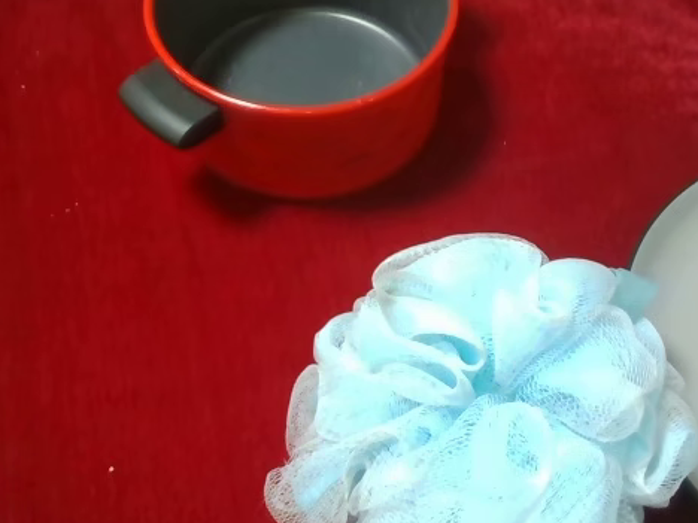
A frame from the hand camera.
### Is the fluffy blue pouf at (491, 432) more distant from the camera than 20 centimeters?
yes

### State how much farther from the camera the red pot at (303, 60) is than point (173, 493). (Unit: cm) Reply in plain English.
The red pot at (303, 60) is farther by 13.0 centimeters.

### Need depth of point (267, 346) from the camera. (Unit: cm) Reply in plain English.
About 40.7 centimeters from the camera.

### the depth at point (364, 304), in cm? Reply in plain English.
Depth: 32.1 centimeters.

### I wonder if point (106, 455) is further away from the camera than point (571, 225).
no

